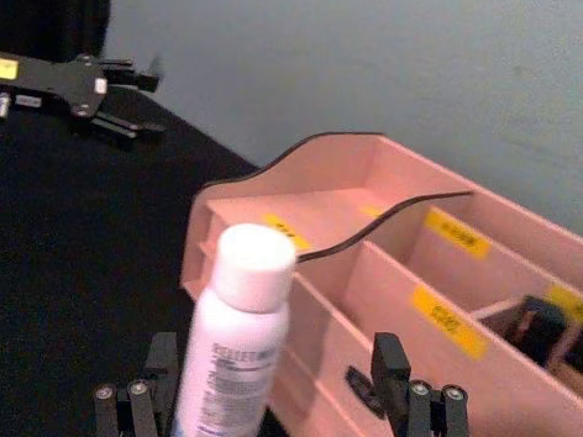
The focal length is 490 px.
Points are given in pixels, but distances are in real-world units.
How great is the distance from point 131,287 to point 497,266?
0.275 meters

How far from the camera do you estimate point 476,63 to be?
0.457 m

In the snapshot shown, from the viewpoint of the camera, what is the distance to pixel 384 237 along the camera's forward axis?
1.127 ft

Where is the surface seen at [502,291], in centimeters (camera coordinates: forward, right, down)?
(32.1, 13.3, 4.6)

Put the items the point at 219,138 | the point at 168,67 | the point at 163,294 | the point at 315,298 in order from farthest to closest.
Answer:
1. the point at 168,67
2. the point at 219,138
3. the point at 163,294
4. the point at 315,298

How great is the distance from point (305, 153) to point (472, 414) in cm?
22.9

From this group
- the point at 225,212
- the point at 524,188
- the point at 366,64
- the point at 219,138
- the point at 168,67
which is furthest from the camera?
the point at 168,67

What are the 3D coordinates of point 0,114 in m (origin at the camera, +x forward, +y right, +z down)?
(0.354, -0.224, -0.080)

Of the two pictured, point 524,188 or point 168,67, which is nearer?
point 524,188

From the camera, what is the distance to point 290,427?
308 mm

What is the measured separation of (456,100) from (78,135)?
350mm

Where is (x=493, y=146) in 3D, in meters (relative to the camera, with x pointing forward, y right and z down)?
(0.461, 0.186, -0.067)

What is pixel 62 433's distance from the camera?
269 mm

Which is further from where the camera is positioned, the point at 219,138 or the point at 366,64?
the point at 219,138

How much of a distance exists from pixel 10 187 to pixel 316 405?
0.393 metres

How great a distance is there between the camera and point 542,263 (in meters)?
0.351

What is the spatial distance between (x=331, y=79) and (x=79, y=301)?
1.245 feet

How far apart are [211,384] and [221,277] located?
54 millimetres

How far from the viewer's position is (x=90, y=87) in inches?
15.82

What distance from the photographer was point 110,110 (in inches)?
31.08

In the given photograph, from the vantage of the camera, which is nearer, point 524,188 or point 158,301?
point 158,301

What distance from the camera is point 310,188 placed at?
1.440ft

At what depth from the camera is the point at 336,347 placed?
0.901ft
